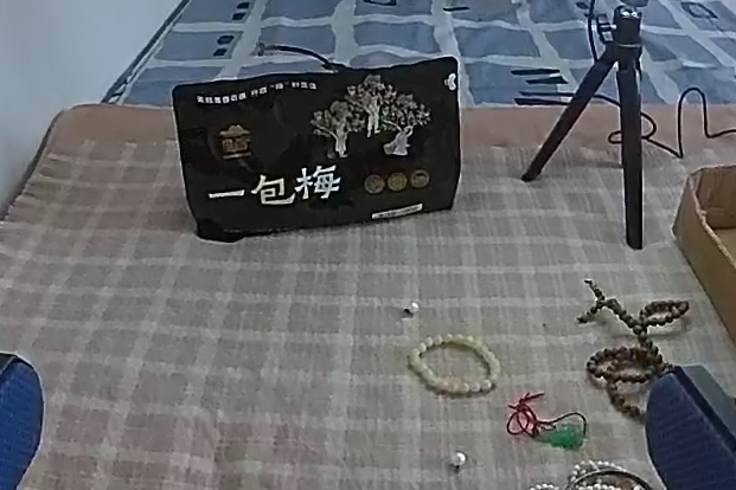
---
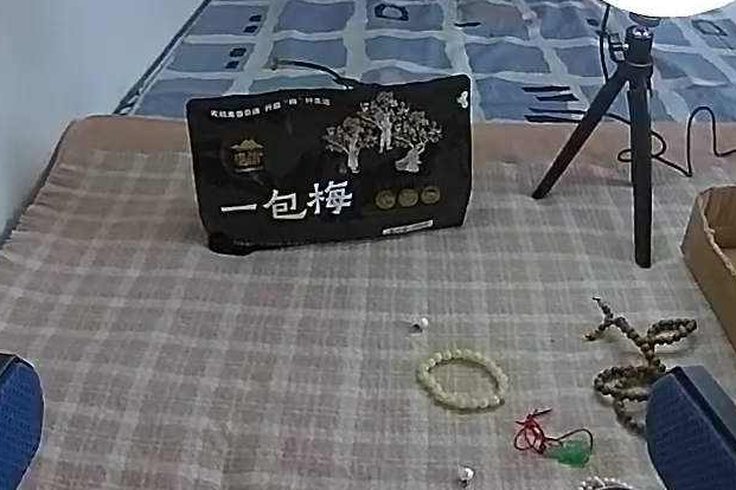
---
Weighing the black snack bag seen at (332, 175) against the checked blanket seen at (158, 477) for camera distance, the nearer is the checked blanket.
